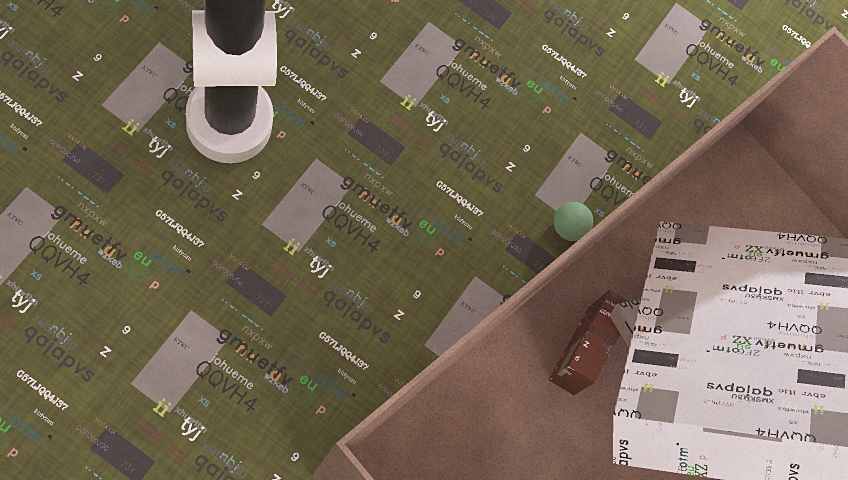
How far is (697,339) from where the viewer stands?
3.600 feet

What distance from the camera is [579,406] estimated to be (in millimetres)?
1250

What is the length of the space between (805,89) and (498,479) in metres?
0.486

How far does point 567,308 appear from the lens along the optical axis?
4.193 feet

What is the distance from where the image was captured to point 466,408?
1.231 meters

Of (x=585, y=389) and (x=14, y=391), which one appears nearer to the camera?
(x=14, y=391)

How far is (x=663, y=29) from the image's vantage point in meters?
1.395

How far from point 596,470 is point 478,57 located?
446mm

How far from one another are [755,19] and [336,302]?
0.577 metres

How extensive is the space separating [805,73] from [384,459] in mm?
552

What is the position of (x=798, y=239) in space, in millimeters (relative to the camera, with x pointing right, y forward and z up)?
(354, 1203, 0)

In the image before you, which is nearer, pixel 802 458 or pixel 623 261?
pixel 802 458

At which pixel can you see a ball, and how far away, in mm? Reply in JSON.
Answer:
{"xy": [573, 221], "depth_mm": 1269}

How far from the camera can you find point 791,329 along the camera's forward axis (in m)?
1.098

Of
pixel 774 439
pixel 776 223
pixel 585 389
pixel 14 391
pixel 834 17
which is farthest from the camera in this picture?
pixel 834 17

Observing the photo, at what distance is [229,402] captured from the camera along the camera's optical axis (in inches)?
47.12

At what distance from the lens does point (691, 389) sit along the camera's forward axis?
3.435 feet

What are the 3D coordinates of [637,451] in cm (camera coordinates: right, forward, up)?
(17.6, 104.6, -17.4)
